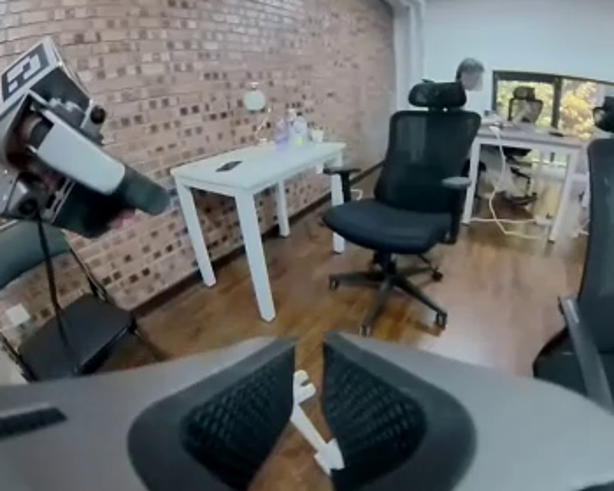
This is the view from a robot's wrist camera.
<question>How far does the camera sit from the spot at pixel (302, 86)?</question>
<answer>It's 6 ft away.</answer>
<question>How far does the camera sit from the spot at pixel (169, 188)?</question>
<answer>It's 4 ft away.</answer>
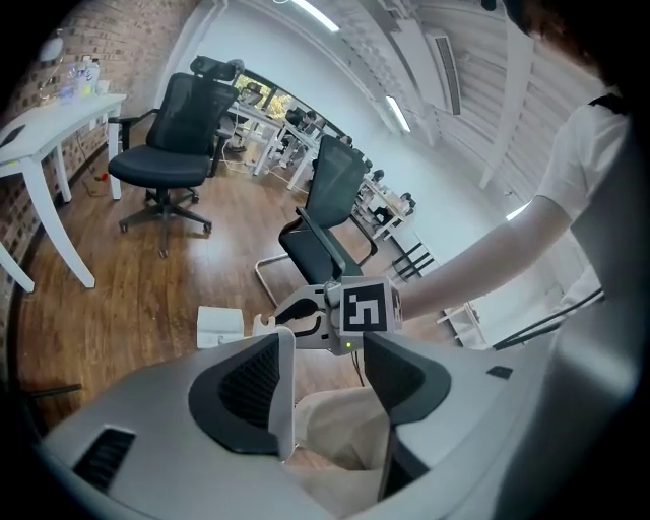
<question>How far does the camera sit from the spot at pixel (251, 218)?</question>
<answer>It's 5 ft away.</answer>
<question>How far does the camera sit from the pan at (219, 326)?</question>
<answer>It's 2 ft away.</answer>
